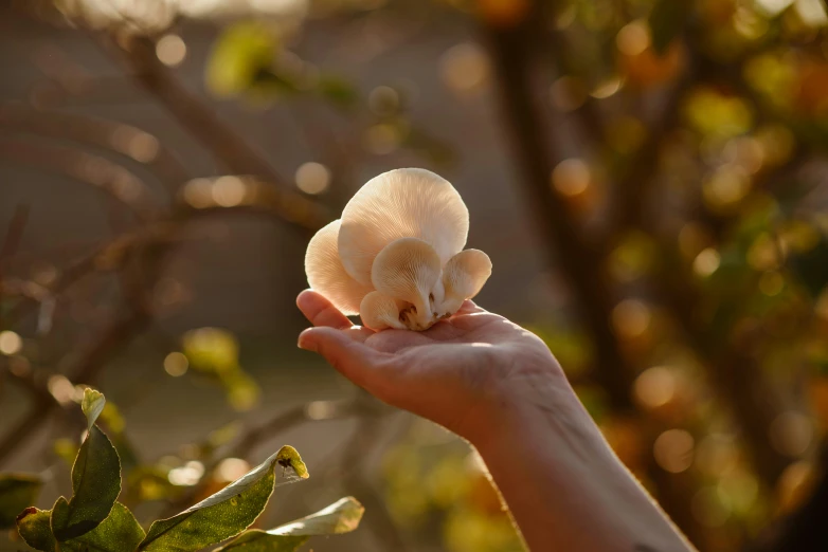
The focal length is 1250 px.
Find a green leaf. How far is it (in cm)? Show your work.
Position in the image: (226, 508)
Opposite edges: (139, 548), (302, 461)
Size in the image = sqrt((302 - 139)^2 + (548 - 461)^2) = 185 px
Real size: about 8.4 cm
Depth = focal length * real size / size in the image = 1250 * 8.4 / 185 = 56.8 cm
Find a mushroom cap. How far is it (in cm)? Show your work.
Position in the image: (401, 218)
Opposite edges: (339, 237), (462, 199)
Size in the image = sqrt((462 - 339)^2 + (237 - 199)^2) = 129 px
Real size: about 7.7 cm
Depth = focal length * real size / size in the image = 1250 * 7.7 / 129 = 74.6 cm
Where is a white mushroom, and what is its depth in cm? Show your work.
Position in the image: (398, 253)
Opposite edges: (309, 278), (468, 230)
Size in the image = sqrt((468 - 309)^2 + (278 - 230)^2) = 166 px
Real size: about 9.9 cm
Depth = focal length * real size / size in the image = 1250 * 9.9 / 166 = 74.5 cm
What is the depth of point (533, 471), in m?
0.642
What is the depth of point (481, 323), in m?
0.742
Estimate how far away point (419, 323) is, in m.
0.738
